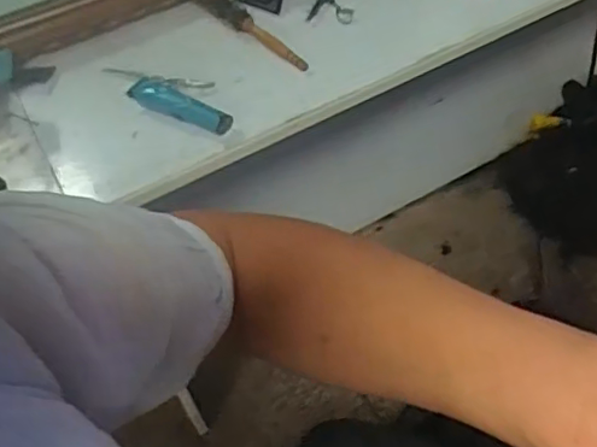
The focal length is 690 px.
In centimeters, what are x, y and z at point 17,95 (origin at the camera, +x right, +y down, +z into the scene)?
(-35.6, -16.5, 93.3)

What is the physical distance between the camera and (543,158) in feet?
5.807

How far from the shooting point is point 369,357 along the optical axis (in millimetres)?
290

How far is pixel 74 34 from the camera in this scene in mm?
1034

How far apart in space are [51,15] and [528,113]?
3.696ft

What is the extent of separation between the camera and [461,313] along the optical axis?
0.284 meters

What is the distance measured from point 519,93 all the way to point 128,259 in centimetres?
146.1

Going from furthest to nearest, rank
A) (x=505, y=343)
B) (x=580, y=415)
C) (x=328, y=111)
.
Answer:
1. (x=328, y=111)
2. (x=505, y=343)
3. (x=580, y=415)

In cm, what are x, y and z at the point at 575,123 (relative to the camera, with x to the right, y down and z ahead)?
(71.9, -26.0, 172.1)

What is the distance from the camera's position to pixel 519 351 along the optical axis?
0.261m

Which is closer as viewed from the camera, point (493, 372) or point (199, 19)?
point (493, 372)

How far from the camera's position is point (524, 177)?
1791 millimetres

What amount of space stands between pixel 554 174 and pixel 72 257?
1.676 m

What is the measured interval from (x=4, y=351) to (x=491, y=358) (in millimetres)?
169

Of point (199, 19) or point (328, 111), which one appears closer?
point (328, 111)

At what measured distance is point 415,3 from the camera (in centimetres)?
102.6

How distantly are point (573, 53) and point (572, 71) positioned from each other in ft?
0.226

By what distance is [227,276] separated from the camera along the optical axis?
0.323 metres

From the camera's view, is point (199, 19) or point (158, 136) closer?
point (158, 136)

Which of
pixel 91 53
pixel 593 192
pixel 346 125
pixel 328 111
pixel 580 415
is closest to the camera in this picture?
pixel 580 415

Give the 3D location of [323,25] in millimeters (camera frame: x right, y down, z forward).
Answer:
(38, -290, 1009)

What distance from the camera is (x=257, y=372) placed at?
4.684 feet

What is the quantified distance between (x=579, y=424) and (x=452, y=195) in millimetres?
1524
